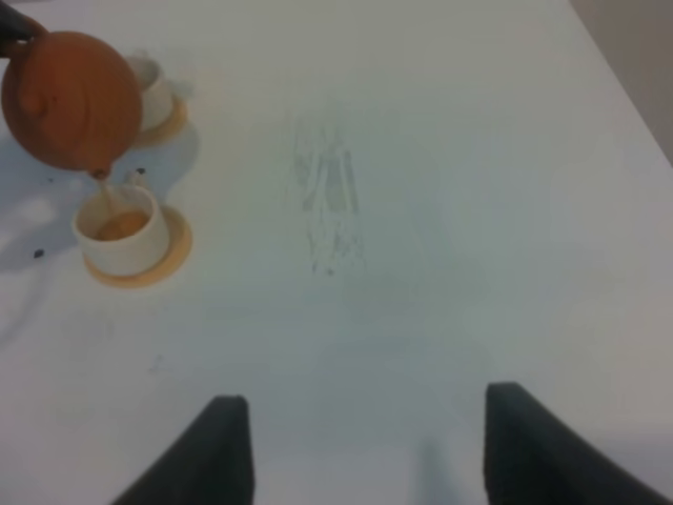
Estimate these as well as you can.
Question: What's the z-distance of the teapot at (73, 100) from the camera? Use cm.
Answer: The camera is 33.6 cm from the teapot at (73, 100).

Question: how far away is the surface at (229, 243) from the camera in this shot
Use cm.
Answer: Approximately 46.1 cm.

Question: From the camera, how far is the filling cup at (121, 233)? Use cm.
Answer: The depth is 44.2 cm.

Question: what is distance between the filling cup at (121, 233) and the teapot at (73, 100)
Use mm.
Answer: roughly 126 mm

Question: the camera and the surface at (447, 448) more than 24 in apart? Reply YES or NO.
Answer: NO

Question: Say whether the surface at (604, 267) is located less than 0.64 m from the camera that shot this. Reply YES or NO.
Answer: YES

